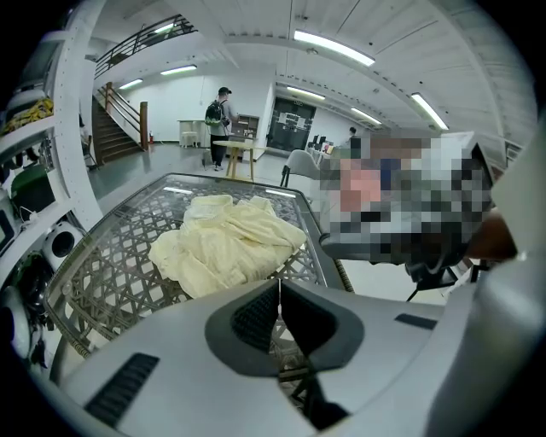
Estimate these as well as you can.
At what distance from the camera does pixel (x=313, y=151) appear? 435 cm.
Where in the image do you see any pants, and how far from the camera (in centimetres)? (x=226, y=247), 18 cm
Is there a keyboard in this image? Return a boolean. False
